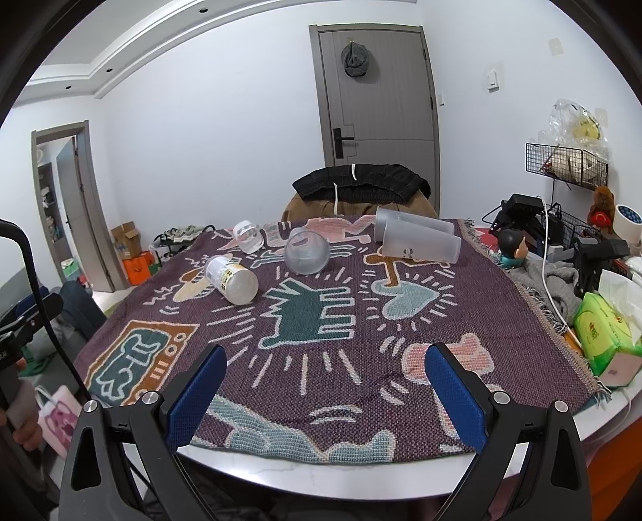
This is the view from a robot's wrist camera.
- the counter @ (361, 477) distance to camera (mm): 155
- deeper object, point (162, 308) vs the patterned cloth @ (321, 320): point (162, 308)
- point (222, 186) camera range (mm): 1820
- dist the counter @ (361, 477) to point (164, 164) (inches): 96
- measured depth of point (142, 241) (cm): 211
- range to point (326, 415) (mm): 212
